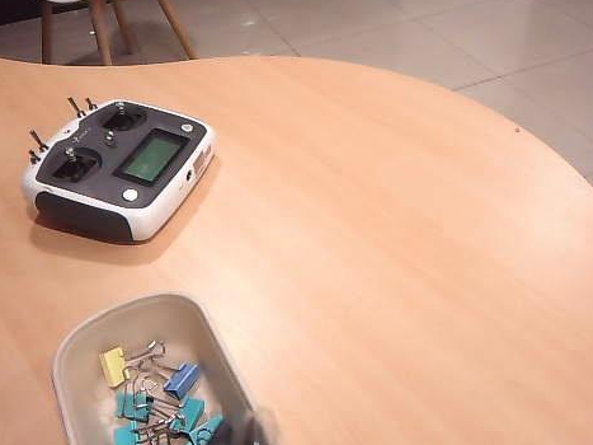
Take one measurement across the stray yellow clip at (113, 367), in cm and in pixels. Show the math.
Physical size ≈ 2.6 cm
Opposite edges: (109, 350), (118, 384)
Size in the image = √((118 − 109)² + (384 − 350)²) = 35 px
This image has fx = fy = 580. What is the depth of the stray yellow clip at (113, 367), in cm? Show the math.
Depth = focal length × physical size ÷ size in the image = 580 × 2.6 ÷ 35 = 43.1 cm
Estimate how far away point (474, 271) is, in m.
0.51
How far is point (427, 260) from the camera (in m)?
0.52
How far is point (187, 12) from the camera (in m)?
2.92
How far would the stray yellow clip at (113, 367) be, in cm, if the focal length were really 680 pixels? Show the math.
Depth = focal length × physical size ÷ size in the image = 680 × 2.6 ÷ 35 = 50.5 cm
